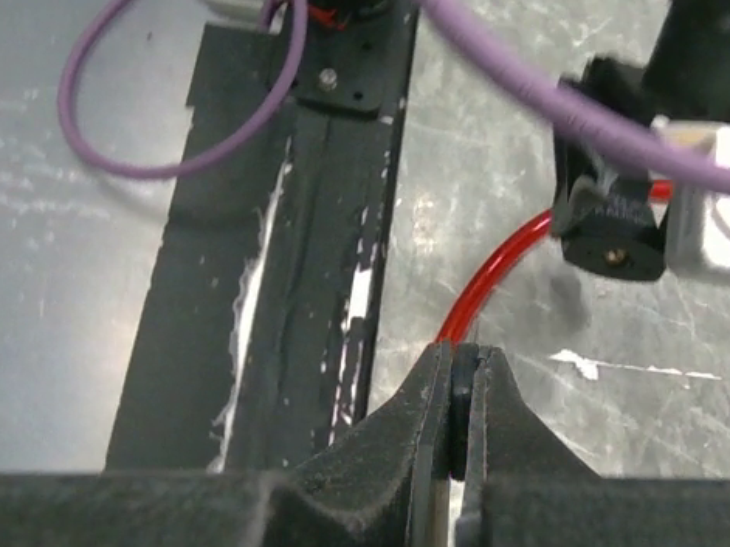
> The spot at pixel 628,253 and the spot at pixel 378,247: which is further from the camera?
the spot at pixel 378,247
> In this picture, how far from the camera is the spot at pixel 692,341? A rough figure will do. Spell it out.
four hundred one millimetres
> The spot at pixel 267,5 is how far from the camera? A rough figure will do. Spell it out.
four hundred fifty-eight millimetres
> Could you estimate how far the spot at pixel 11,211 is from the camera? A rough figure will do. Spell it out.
three hundred ninety-eight millimetres
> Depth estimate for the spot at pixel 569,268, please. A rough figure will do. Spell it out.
four hundred fourteen millimetres
